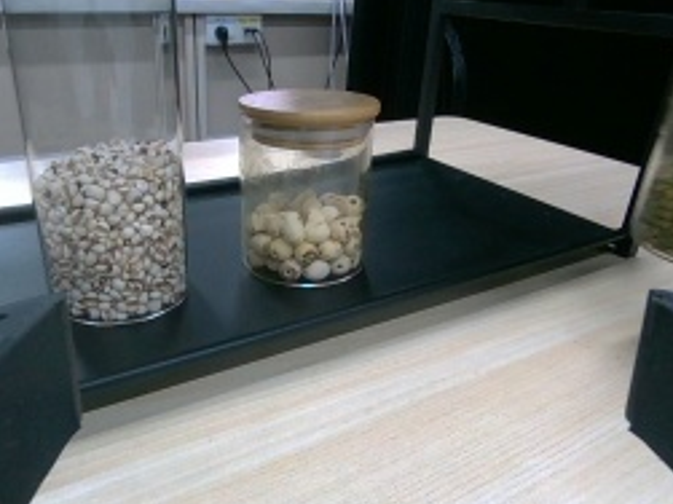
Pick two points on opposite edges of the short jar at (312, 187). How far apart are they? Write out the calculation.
True span ≈ 6.2 cm
Edges: (242, 187), (363, 187)
Span in the image = 363 − 242 = 121 px
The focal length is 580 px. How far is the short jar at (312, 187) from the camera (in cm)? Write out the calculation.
Distance = focal length × true span / span in the image = 580 × 6.2 / 121 = 29.7 cm
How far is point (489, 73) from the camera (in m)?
1.305
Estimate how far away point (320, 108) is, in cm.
27.6
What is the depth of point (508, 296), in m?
0.326
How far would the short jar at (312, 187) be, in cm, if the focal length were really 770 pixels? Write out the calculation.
Distance = focal length × true span / span in the image = 770 × 6.2 / 121 = 39.5 cm
